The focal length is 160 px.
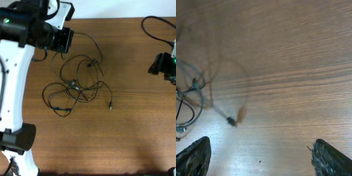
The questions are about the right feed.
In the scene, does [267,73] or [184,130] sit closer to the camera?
[267,73]

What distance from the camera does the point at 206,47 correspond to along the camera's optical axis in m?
0.32

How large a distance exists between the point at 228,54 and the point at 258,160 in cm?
23.6

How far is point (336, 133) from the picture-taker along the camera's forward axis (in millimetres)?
268

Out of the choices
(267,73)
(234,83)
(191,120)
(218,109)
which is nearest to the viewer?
(267,73)

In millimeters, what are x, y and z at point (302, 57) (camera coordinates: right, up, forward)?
(62, 48, 255)

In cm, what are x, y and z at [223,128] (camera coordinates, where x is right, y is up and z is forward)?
(-9.2, -9.1, 35.8)

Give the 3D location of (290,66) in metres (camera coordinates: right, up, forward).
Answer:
(0.044, 0.036, 0.266)

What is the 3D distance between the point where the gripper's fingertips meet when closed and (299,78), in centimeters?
18.8

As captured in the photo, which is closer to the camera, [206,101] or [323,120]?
[323,120]

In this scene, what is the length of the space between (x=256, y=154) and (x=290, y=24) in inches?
10.60

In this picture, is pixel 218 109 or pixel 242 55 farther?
pixel 218 109

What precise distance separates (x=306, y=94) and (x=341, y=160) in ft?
0.68

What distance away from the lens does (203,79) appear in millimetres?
339

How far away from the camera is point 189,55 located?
336 mm

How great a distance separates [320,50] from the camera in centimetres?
24.2

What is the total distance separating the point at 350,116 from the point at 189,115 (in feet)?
1.14

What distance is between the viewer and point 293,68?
0.27 m

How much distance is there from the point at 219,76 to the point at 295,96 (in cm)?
15.8

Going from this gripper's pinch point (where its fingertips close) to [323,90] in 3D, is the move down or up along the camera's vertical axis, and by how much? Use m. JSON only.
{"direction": "up", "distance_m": 0.030}

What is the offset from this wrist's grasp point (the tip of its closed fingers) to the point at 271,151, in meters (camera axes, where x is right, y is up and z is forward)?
(0.016, -0.097, 0.233)

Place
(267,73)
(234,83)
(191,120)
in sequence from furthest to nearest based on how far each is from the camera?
(191,120) > (234,83) > (267,73)

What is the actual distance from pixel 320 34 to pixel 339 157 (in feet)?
0.68

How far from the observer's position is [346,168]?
6.0 centimetres

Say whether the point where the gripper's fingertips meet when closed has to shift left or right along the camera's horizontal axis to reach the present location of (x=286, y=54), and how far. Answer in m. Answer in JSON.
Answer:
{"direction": "right", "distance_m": 0.038}

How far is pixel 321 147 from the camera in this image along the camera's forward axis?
8.3 cm

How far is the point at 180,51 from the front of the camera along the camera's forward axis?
34.1 centimetres
